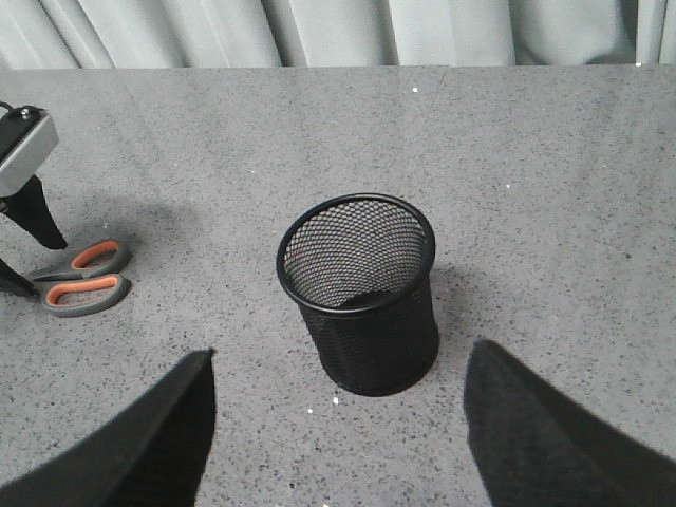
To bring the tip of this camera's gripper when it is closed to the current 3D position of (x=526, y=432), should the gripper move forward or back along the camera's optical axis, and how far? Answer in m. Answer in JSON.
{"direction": "back", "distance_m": 0.035}

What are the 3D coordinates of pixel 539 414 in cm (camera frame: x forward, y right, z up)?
(8.1, 3.1, -2.7)

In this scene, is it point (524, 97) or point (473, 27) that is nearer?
point (524, 97)

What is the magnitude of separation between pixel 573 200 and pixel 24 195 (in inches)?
16.87

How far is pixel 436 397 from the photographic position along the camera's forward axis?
12.53 inches

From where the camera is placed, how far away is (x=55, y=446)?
34.5cm

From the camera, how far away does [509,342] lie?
1.095 ft

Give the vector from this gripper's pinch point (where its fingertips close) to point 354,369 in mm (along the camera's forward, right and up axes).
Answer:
(190, 7, -43)

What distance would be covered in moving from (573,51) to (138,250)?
496 millimetres

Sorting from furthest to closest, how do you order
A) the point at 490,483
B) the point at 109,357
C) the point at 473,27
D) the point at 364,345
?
the point at 473,27 > the point at 109,357 > the point at 364,345 > the point at 490,483

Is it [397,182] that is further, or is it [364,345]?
[397,182]

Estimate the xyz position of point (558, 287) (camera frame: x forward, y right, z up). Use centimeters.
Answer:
(35.5, 14.7, -3.1)

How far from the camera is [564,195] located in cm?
41.3

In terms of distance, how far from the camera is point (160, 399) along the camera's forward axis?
8.9cm

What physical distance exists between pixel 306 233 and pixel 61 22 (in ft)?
2.081

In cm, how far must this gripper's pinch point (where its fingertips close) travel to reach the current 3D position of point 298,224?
20.0

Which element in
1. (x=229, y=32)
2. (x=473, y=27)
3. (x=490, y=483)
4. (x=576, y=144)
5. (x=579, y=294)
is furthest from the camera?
(x=229, y=32)

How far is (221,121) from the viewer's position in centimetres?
59.7

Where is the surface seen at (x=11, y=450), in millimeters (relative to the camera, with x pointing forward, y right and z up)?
(349, -222, -139)

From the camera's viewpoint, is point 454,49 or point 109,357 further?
point 454,49

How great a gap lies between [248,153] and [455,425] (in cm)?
35.2

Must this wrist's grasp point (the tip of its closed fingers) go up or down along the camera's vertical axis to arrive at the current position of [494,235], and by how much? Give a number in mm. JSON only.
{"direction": "up", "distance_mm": 37}

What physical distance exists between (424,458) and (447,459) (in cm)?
1.3

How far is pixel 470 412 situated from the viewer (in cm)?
11.0

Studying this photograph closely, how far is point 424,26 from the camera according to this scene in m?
0.566

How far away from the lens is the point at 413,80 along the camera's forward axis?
0.576 metres

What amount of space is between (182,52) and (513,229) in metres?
0.543
